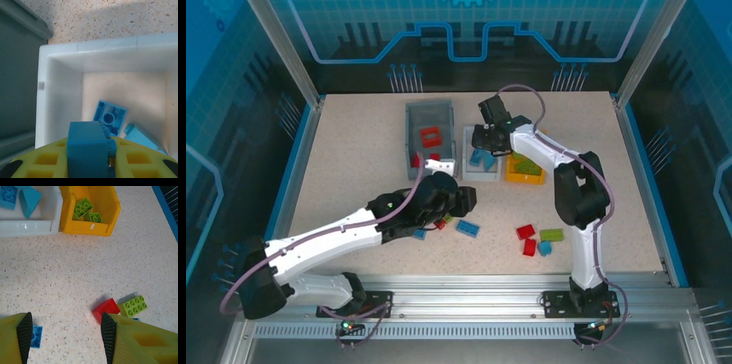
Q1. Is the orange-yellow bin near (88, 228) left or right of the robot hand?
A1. right

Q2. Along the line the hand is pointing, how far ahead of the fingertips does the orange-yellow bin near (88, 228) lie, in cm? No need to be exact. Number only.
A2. 28

